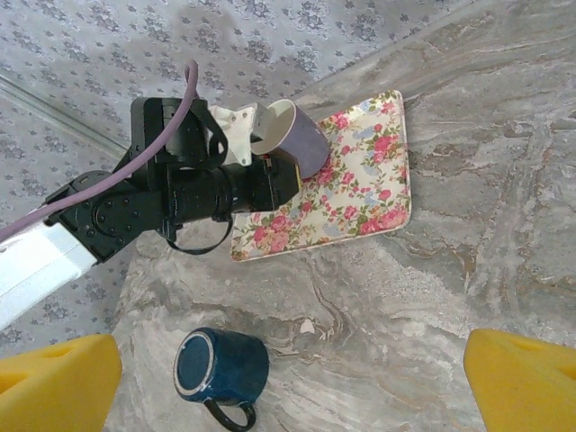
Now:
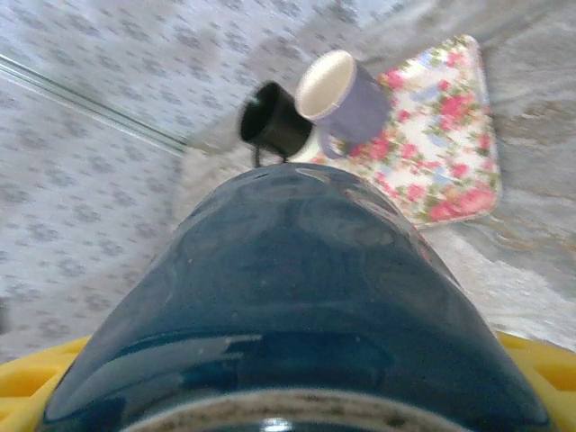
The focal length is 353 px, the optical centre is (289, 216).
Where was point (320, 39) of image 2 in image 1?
[286, 84]
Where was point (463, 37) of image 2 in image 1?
[394, 91]
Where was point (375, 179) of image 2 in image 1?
[321, 201]
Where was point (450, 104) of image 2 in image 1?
[382, 143]
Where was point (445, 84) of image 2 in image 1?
[379, 126]
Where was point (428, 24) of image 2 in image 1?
[371, 79]
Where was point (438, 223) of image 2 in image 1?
[366, 236]
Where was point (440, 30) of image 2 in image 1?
[379, 84]
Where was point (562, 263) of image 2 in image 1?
[453, 266]
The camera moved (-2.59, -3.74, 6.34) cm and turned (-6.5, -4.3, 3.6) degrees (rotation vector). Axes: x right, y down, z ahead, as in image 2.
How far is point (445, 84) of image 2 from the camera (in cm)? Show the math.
In image 1: (379, 126)
Lens distortion: small
With the camera's turn undone = (379, 126) rotated by (6.5, 4.3, -3.6) degrees = (404, 73)
Disparity in x = 404 - 445 = -41 px
Pixels from centre = 404 - 289 = 115 px
Depth = (focal length * move right - pixels from centre * move ahead) / disparity = (353 * (-2.59) - 115 * 6.34) / (-41) = (-914.27 - 729.1) / (-41) = -1643.37 / (-41) = 40.1 cm
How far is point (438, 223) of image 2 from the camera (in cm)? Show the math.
In image 1: (366, 236)
Lens distortion: small
With the camera's turn undone = (366, 236) rotated by (6.5, 4.3, -3.6) degrees = (394, 190)
Disparity in x = 394 - 438 = -44 px
Pixels from centre = 394 - 289 = 105 px
Depth = (focal length * move right - pixels from centre * move ahead) / disparity = (353 * (-2.59) - 105 * 6.34) / (-44) = (-914.27 - 665.7) / (-44) = -1579.97 / (-44) = 35.9 cm
